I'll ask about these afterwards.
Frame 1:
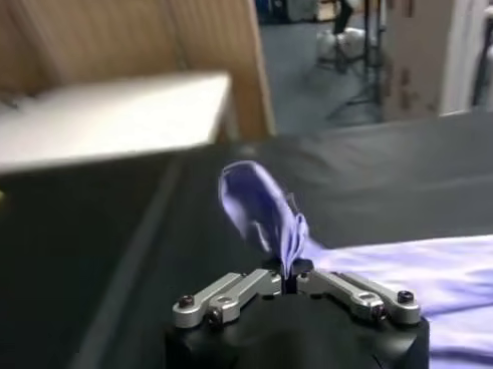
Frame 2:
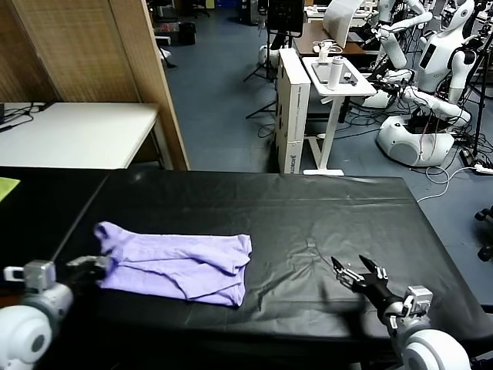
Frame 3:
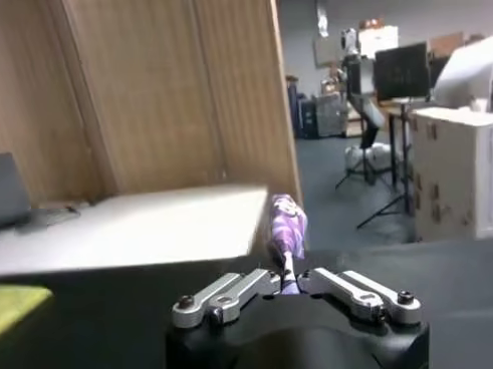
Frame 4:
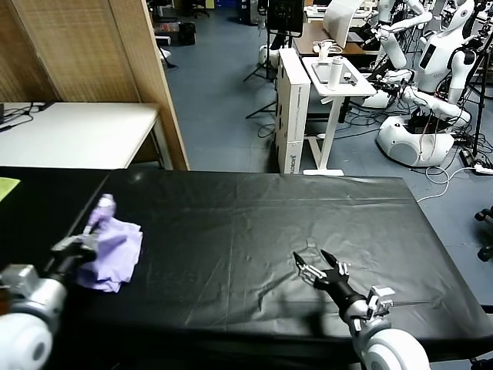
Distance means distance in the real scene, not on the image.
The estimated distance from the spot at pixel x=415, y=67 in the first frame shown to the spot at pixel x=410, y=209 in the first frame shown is 4.3 feet.
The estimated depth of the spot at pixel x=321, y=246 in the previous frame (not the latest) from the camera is 7.8 feet.
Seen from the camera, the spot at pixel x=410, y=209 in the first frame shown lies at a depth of 1.3 feet.
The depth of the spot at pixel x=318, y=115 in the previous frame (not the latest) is 21.1 feet.
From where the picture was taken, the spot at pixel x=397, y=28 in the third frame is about 22.5 feet away.
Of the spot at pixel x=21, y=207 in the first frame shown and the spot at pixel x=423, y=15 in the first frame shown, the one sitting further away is the spot at pixel x=423, y=15 in the first frame shown.
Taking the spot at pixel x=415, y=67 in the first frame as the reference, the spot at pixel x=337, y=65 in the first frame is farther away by 6.5 feet.
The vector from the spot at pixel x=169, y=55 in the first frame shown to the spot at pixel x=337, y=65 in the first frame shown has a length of 8.3 feet.
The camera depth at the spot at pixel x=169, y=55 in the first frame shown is 4.6 feet.
